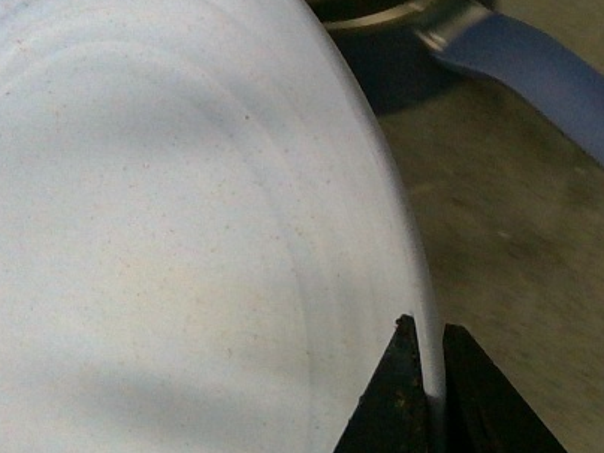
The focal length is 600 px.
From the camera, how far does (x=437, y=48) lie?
290mm

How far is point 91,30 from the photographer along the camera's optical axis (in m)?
0.16

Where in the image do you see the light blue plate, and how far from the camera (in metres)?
(114, 220), 0.150 metres

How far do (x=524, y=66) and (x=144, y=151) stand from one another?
17.3cm

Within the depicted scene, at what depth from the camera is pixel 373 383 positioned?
0.271 feet

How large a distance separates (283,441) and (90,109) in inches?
3.76

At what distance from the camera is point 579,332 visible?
0.919 ft

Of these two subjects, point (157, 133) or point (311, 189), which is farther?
point (157, 133)

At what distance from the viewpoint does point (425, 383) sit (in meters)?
0.09

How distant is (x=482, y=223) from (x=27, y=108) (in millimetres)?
230

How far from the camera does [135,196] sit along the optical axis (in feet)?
0.48

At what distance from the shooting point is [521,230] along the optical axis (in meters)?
0.31

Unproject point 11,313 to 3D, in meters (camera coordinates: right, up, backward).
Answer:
(-0.079, -0.024, -0.172)

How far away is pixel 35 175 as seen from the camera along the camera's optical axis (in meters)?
0.17

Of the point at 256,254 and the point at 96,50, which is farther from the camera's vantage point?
the point at 96,50

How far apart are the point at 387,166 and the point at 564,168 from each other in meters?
0.27

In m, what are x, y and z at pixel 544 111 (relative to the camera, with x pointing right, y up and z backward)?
(0.102, 0.048, -0.239)

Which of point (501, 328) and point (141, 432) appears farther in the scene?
point (501, 328)
